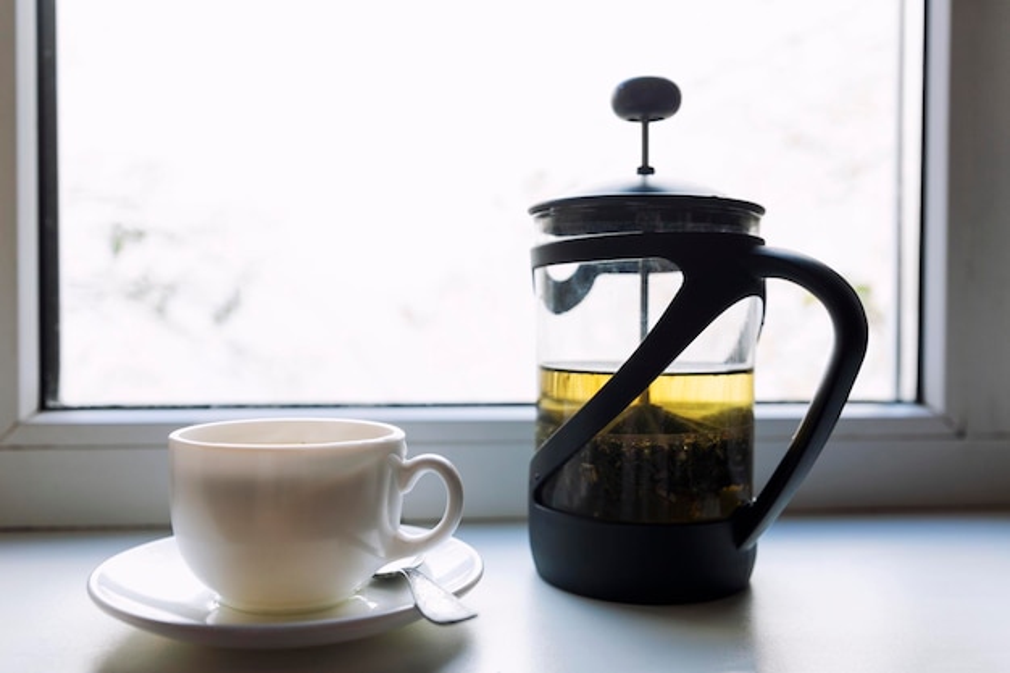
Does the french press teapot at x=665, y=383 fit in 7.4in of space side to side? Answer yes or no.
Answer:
yes
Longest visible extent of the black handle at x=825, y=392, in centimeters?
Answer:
About 11.3cm.
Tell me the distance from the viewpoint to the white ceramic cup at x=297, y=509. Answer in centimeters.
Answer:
47.5cm, roughly.
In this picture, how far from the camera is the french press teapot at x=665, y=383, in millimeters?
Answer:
It's 537mm away.
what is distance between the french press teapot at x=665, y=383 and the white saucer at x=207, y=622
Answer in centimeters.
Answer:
Around 20.8cm.
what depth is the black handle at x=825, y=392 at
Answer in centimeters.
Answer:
It's 50.4cm away.
